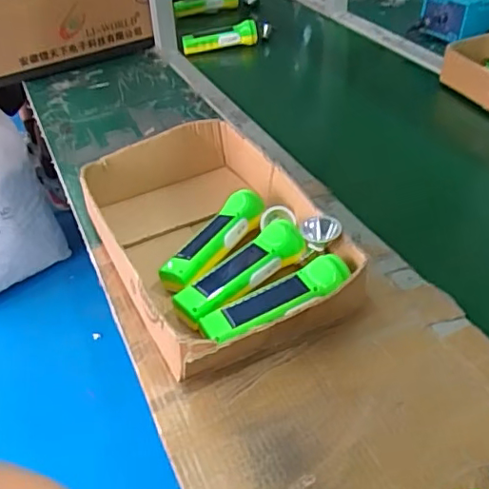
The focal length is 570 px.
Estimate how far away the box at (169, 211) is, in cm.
69.2
